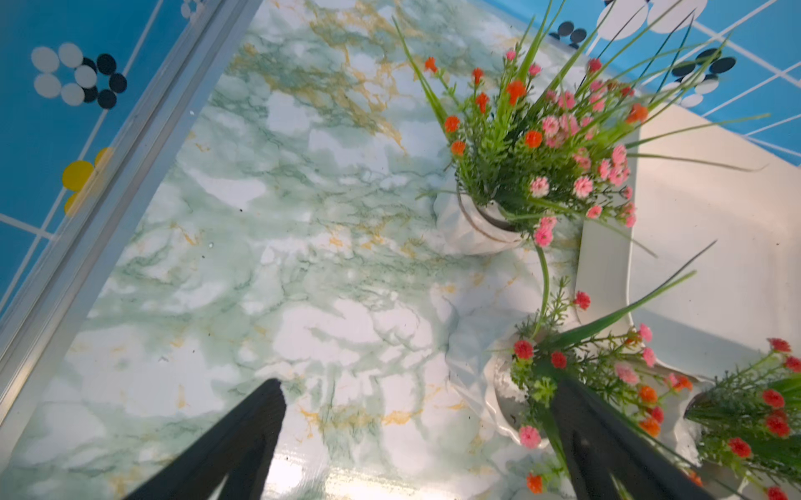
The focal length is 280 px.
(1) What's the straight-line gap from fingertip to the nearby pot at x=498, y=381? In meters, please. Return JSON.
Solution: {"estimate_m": 0.132}
